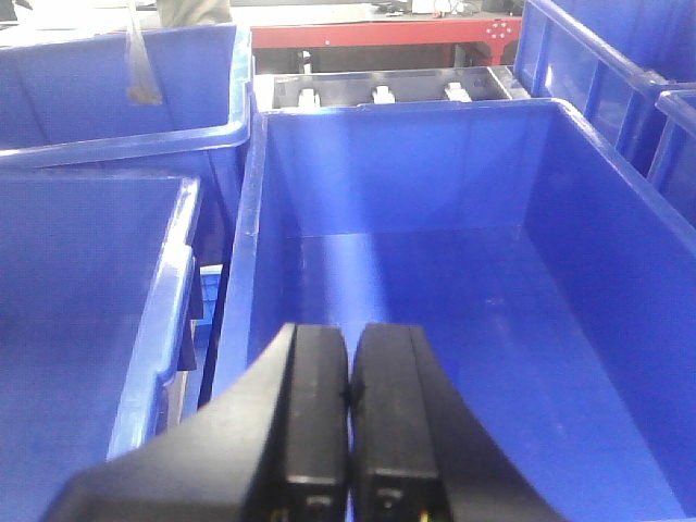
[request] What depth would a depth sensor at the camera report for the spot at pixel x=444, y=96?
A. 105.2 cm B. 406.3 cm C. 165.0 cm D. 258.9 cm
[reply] A. 105.2 cm
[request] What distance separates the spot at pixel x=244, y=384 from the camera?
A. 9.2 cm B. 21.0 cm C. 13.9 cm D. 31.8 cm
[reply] A. 9.2 cm
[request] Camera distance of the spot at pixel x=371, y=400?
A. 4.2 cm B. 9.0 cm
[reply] B. 9.0 cm
